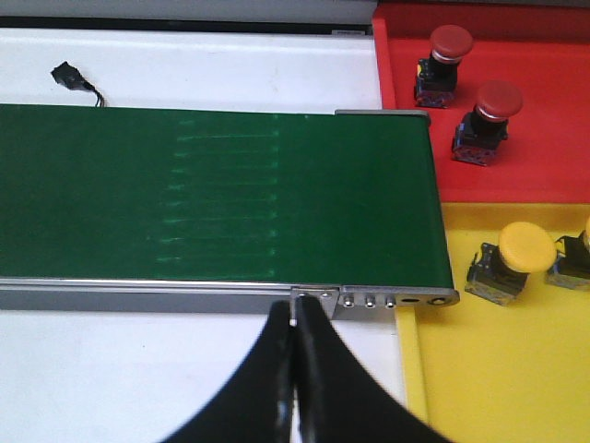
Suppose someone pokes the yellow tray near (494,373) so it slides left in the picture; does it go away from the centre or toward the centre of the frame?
toward the centre
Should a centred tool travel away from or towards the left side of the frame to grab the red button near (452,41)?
away from
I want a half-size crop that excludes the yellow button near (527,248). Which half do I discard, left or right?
right
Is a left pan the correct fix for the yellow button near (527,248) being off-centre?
no
